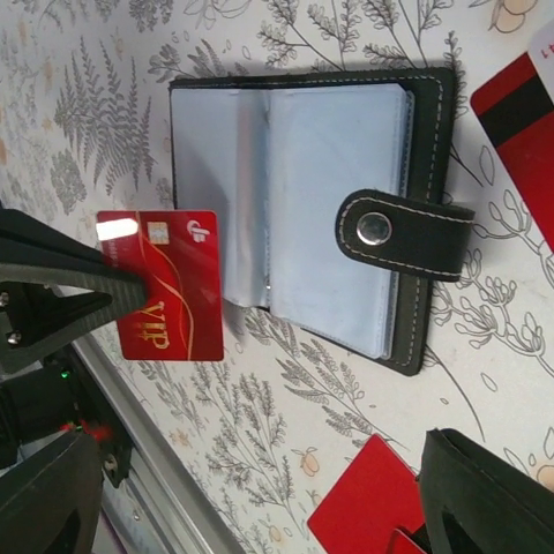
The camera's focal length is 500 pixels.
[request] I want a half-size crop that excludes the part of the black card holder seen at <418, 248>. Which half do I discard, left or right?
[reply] Right
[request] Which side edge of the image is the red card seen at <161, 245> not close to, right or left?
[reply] Right
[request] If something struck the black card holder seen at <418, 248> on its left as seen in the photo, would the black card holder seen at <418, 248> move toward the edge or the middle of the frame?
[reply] The edge
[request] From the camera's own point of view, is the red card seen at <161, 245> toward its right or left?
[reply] Left
